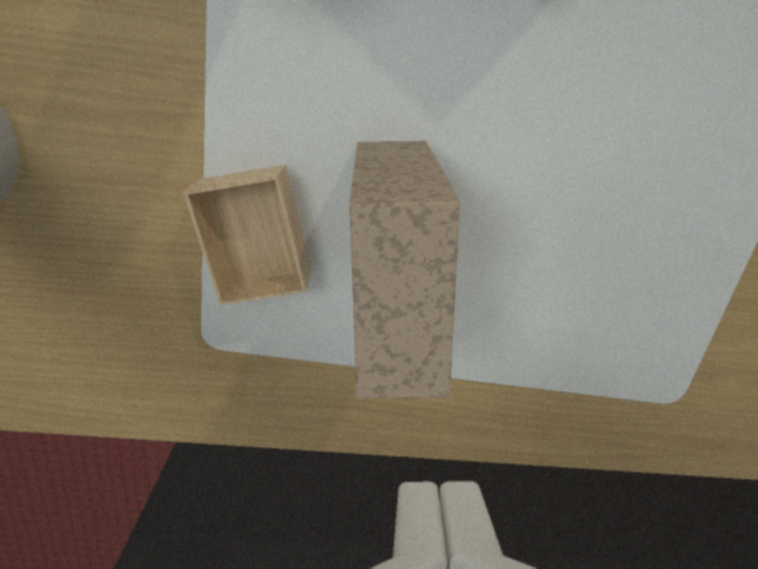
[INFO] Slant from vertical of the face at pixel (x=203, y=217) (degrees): 0
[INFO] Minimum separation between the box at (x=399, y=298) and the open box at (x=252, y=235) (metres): 0.031
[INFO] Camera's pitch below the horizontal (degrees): 65
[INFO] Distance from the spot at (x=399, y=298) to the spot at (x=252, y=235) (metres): 0.151
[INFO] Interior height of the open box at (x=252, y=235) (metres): 0.026
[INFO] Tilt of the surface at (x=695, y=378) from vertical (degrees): 85
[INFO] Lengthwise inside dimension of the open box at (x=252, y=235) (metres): 0.065
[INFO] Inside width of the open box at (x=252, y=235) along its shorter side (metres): 0.048
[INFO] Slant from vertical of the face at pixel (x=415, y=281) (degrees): 90
